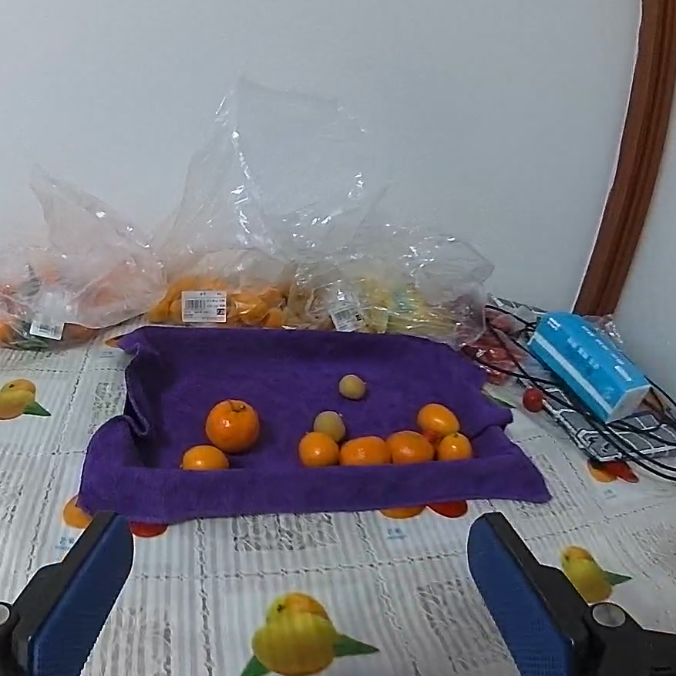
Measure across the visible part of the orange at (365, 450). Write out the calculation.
True span ~ 3.9 cm
Edges: (340, 453), (388, 449)
Span in the image = sqrt((388 - 340)**2 + (453 - 449)**2) = 48 px
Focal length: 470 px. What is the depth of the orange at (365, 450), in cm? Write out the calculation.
Distance from the camera = focal length * true span / span in the image = 470 * 3.9 / 48 = 38.2 cm
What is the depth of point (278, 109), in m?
0.404
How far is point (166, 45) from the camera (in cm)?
45.0
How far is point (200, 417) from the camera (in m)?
0.423
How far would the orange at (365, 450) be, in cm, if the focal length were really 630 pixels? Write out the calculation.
Distance from the camera = focal length * true span / span in the image = 630 * 3.9 / 48 = 51.2 cm
